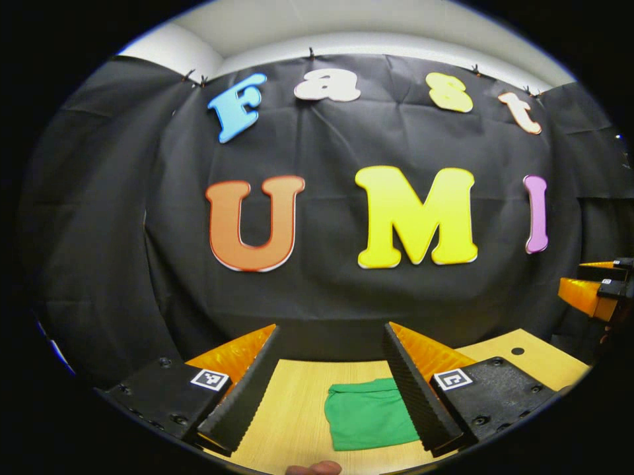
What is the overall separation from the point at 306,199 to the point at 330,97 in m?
0.414

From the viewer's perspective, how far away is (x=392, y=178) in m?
0.504

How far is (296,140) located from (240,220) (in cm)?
31.5

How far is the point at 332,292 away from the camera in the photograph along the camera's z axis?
524 mm

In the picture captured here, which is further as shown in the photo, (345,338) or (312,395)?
(345,338)

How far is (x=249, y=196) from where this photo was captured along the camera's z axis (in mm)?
578

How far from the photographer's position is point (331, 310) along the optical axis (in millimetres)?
522

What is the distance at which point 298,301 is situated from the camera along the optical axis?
53.6 centimetres

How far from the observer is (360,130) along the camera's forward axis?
1.739ft

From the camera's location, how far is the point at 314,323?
527 mm

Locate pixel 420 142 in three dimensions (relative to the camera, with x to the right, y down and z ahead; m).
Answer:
(0.290, -0.315, 0.500)

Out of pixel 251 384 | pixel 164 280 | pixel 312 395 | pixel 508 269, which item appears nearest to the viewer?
pixel 251 384

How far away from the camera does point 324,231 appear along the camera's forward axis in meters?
0.536

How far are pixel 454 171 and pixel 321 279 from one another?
1.645ft

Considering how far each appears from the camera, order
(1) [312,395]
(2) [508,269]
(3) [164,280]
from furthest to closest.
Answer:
(3) [164,280] > (2) [508,269] > (1) [312,395]

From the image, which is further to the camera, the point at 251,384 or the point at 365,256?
the point at 365,256

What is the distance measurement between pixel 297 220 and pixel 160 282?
520mm

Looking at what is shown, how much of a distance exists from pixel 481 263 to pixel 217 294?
777 millimetres

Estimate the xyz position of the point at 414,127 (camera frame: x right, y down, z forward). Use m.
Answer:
(0.282, -0.380, 0.505)

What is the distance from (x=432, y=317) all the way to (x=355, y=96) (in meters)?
0.807

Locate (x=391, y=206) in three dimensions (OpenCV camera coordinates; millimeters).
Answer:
(186, -89, 503)

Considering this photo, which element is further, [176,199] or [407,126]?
[176,199]

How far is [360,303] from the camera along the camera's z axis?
51.1 cm
